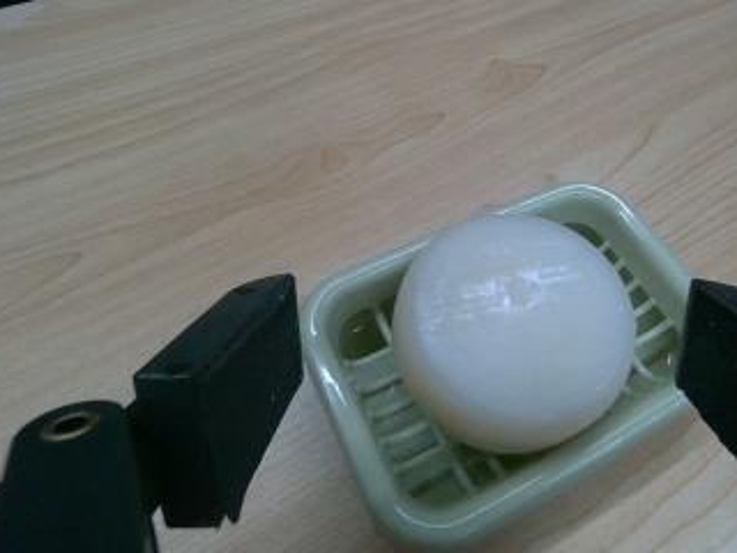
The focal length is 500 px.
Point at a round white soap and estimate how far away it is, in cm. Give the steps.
Location: (510, 330)
Edges: (427, 244), (598, 415)
Size in the image = √((598 − 427)² + (415 − 244)²) = 242 px
Physical size ≈ 6.4 cm
Distance = focal length × physical size / size in the image = 500 × 6.4 / 242 = 13.2 cm
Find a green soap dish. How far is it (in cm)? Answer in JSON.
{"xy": [494, 485], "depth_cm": 13.2}
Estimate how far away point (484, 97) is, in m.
0.249
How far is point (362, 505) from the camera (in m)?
0.153
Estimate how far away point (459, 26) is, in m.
0.277
